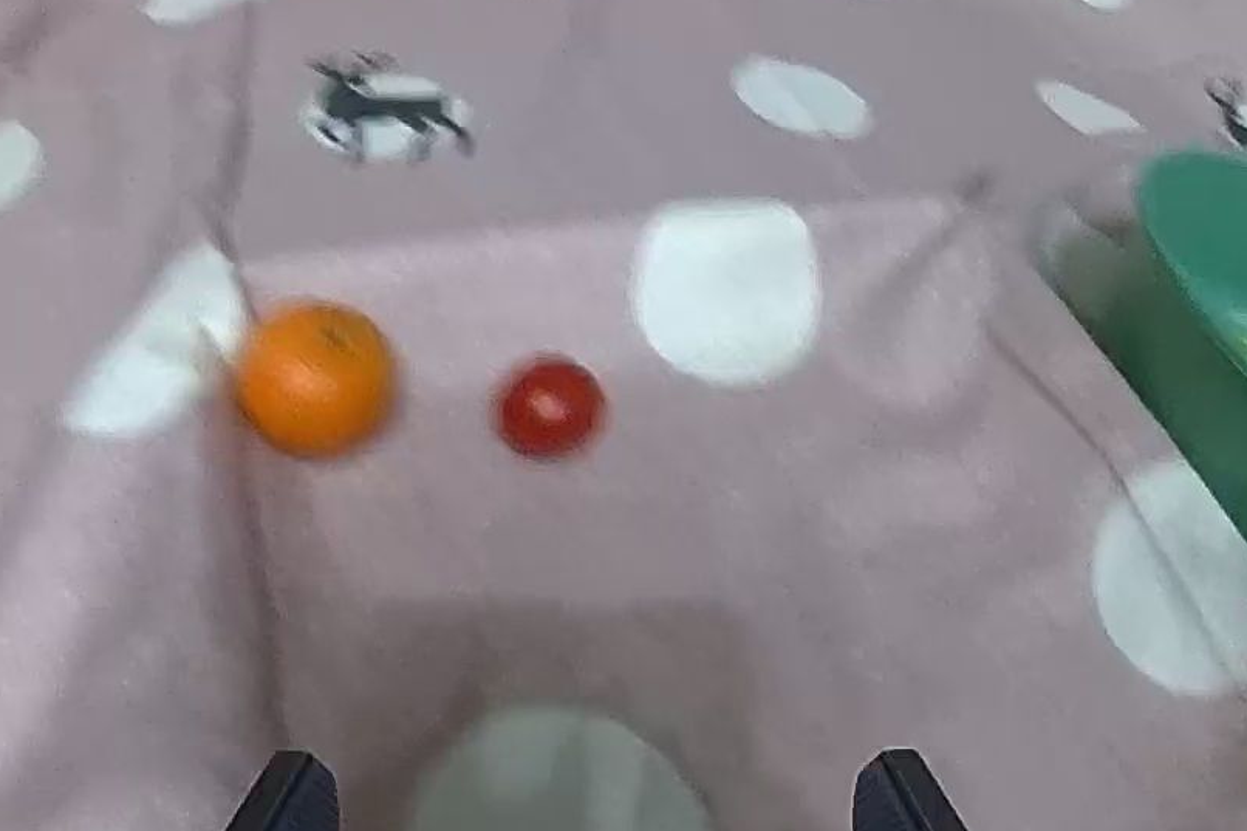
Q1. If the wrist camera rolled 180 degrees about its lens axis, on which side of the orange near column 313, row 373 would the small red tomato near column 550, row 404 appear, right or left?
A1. Left

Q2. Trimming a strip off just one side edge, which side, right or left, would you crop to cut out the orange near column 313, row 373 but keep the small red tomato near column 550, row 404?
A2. Left

